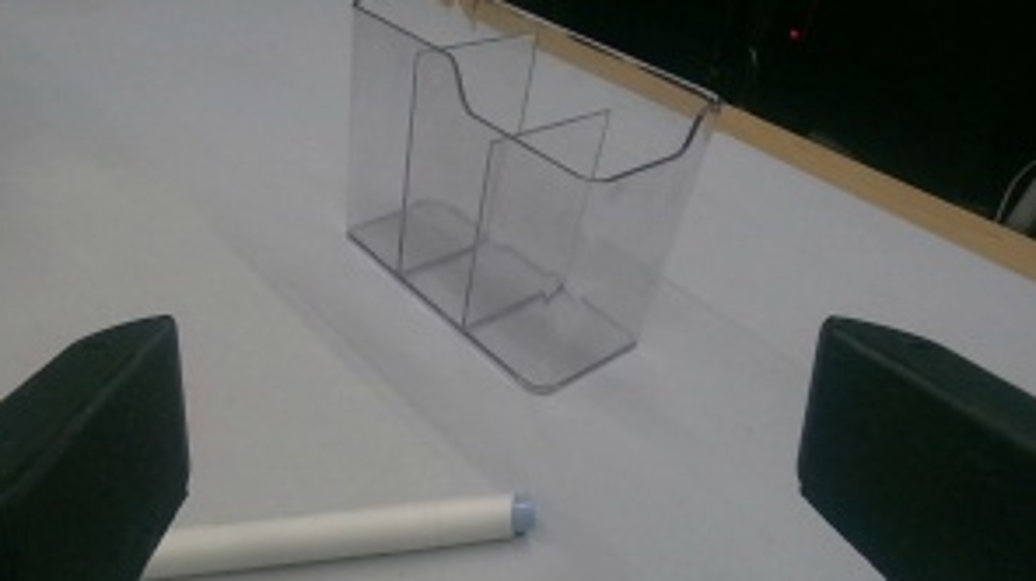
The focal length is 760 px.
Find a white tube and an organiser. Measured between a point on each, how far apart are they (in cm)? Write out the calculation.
White tube: pixel (204, 551), depth ~ 19.8 cm
Organiser: pixel (530, 138), depth ~ 25.4 cm
Offset across the image ~ 15.2 cm
Depth offset = 25.4 - 19.8 = 5.6 cm
Distance = sqrt(offset across the image**2 + depth offset**2) = sqrt(15.2**2 + 5.6**2) = 16.2 cm
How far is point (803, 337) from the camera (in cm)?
31.6
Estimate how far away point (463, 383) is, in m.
0.273
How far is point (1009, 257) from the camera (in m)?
0.417
